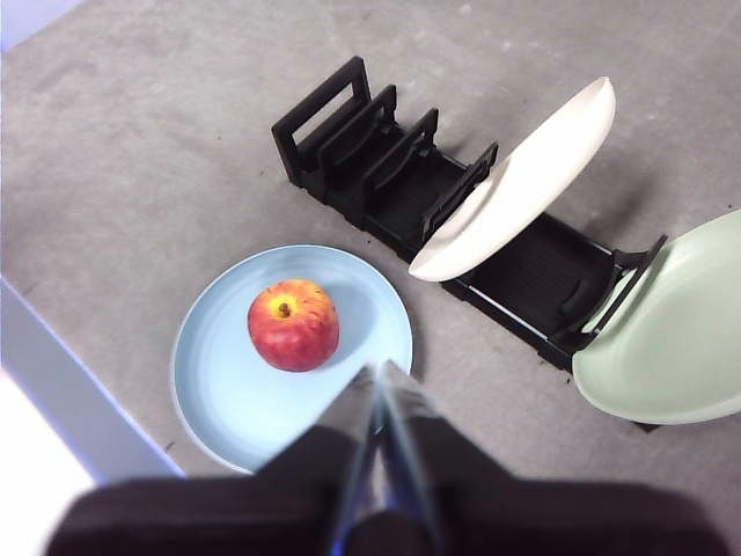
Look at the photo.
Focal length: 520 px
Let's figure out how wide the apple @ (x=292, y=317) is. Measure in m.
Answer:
0.066
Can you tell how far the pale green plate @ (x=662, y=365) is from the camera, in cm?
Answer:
36.1
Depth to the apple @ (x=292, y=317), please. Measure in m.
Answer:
0.389
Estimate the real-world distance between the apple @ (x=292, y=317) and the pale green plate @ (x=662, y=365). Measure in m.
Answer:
0.263
